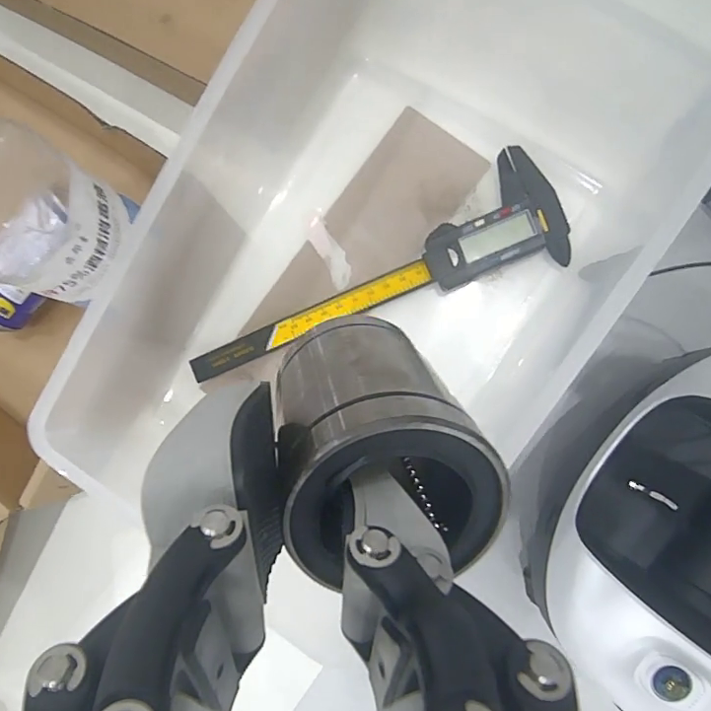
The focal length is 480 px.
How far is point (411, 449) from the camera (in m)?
0.101
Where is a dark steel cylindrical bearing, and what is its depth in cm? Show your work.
Location: (360, 399)
Edges: (280, 462), (481, 432)
Span in pixels = sqrt((481 - 280)^2 + (462 - 432)^2) = 203 px
True span: about 4.4 cm
Distance from the camera = focal length * true span / span in pixels = 480 * 4.4 / 203 = 10.4 cm
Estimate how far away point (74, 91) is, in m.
0.322
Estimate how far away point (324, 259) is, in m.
0.292
